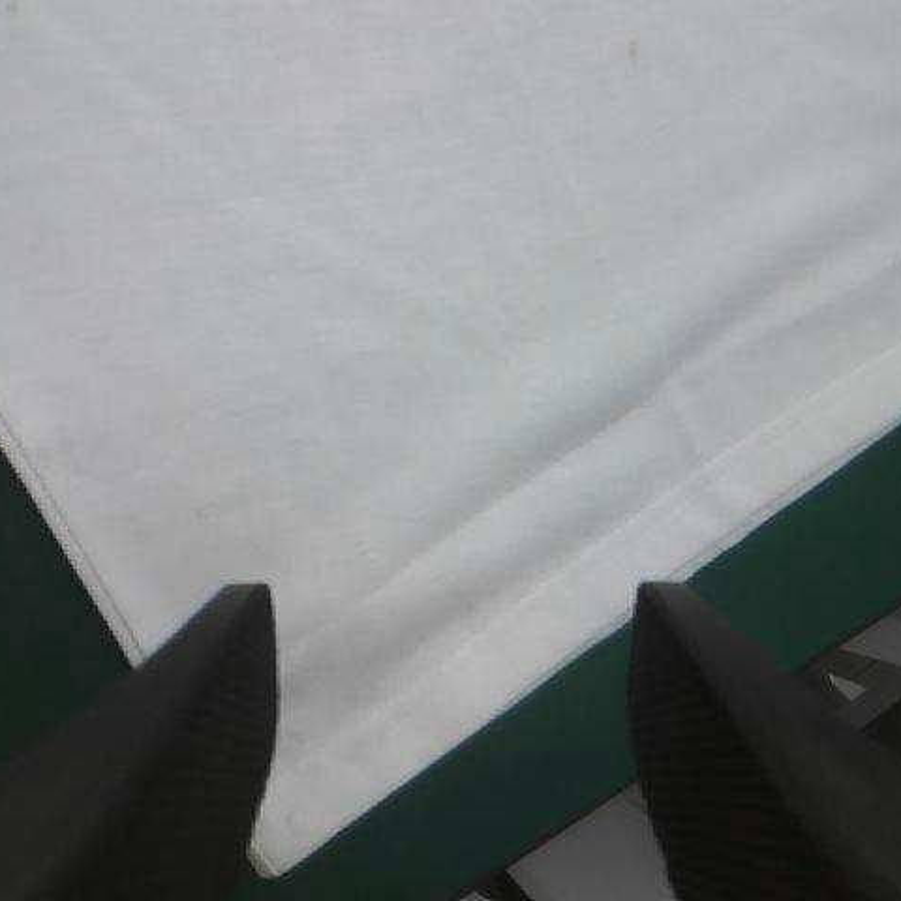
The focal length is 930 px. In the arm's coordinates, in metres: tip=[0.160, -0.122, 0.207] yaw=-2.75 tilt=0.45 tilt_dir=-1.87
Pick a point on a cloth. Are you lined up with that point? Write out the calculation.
Cloth: pixel (432, 318)
Going straight down, the gripper lands at: (314, 521)
Error right in the image ≈ 0.034 m
Error up in the image ≈ 0.053 m
Image right, in the arm's axes = (cos(yaw), sin(yaw)) = (cos(-2.75), sin(-2.75)) = (-0.924, -0.382)
Image up, in the arm's axes = (-sin(yaw), cos(yaw)) = (0.382, -0.924)
Move = error right × image right + error up × image up = 0.034 × (-0.924, -0.382) + 0.053 × (0.382, -0.924) = (-0.011, -0.062) m
New position = tip + move = (0.160, -0.122) + (-0.011, -0.062) = (0.149, -0.184) m
Distance to move = √((-0.011)² + (-0.062)²) = 0.063 m
Lined up (within 0.02 m)? 0.063 ≥ 0.02, so no
